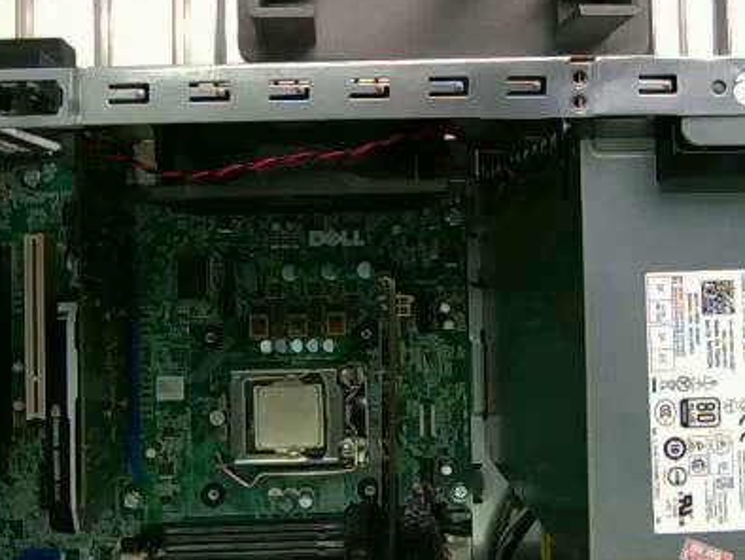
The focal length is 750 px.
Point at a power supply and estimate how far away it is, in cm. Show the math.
Location: (704, 366)
Edges: (715, 190), (724, 554)
Span in the image = sqrt((724 - 715)^2 + (554 - 190)^2) = 364 px
Real span ≈ 10.9 cm
Depth = focal length * real span / span in the image = 750 * 10.9 / 364 = 22.5 cm
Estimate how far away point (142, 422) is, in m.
0.36
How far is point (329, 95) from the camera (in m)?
0.21
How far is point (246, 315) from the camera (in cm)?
36.8
